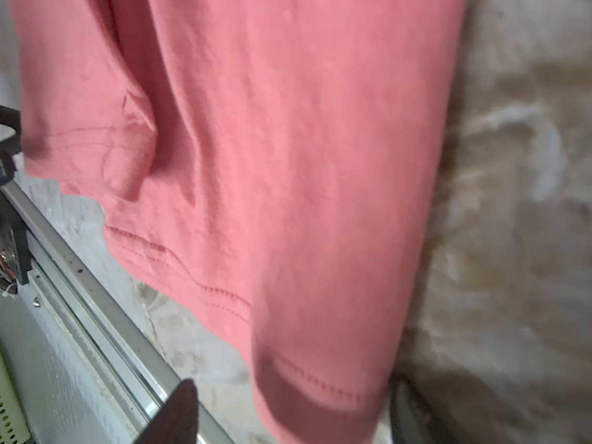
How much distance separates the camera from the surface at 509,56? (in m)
0.060m
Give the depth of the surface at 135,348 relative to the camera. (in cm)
21.7cm
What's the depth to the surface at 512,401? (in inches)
3.0in
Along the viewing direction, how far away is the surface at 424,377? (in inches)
3.6in
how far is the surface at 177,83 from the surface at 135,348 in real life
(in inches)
6.7in
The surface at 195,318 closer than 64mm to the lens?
No
